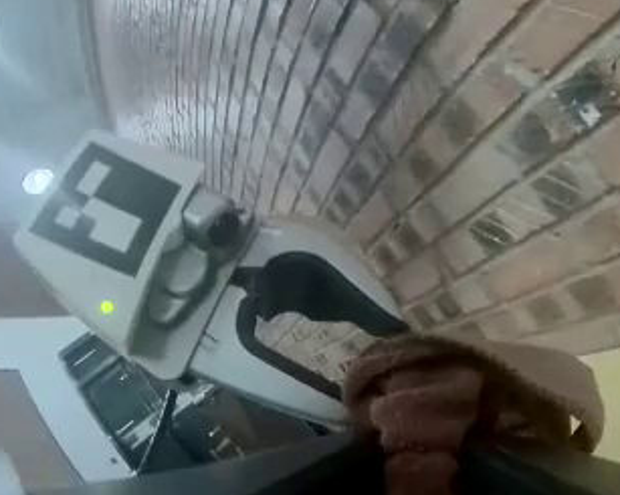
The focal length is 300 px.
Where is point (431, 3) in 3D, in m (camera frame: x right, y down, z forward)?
(0.102, -0.258, 0.258)

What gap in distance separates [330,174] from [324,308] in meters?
0.361

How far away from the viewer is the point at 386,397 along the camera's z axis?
8.7 cm

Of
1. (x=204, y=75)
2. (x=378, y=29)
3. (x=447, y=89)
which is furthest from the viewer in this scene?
(x=204, y=75)

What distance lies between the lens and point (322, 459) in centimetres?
6.9

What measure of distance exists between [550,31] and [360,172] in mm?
318

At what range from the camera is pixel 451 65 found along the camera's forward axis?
27.2 centimetres

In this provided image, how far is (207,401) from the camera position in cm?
166.5

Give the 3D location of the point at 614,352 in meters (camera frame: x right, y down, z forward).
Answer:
(0.328, 0.116, 0.210)

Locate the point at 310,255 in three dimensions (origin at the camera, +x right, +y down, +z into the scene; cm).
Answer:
(0.0, 0.5, 18.7)

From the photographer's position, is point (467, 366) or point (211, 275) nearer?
point (467, 366)

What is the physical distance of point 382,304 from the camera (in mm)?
175

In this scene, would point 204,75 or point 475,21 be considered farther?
point 204,75

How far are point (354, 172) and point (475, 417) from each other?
437mm

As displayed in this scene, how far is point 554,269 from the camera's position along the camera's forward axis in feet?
0.846

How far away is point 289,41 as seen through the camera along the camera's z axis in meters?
0.467

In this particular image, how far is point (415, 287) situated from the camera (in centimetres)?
47.5

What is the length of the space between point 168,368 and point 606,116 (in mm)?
352

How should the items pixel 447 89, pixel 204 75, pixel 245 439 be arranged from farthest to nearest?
pixel 245 439 > pixel 204 75 > pixel 447 89

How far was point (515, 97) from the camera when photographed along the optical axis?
229 mm

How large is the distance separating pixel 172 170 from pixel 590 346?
1.414ft

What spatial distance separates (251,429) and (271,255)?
72.41 inches

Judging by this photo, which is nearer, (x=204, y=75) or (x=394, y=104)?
(x=394, y=104)
